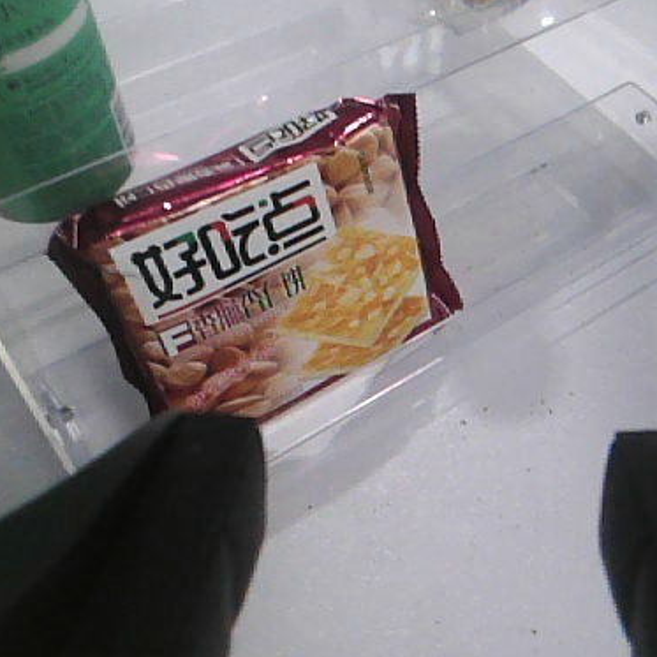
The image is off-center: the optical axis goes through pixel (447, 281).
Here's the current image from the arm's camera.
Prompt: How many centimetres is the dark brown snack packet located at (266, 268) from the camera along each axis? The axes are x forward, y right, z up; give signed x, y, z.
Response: (33.0, -6.9, 0.5)

